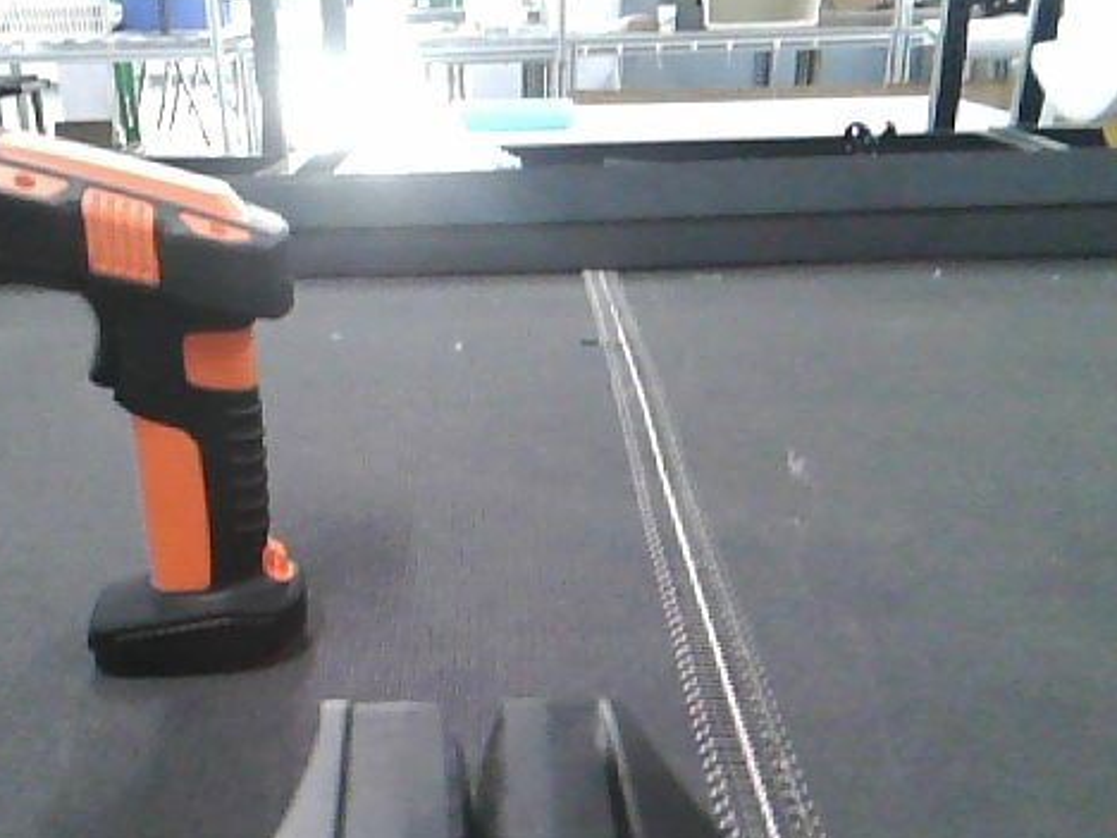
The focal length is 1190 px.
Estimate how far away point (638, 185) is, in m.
0.961
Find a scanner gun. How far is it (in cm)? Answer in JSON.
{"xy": [173, 392], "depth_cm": 39.7}
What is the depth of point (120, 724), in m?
0.397
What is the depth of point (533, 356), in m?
0.771
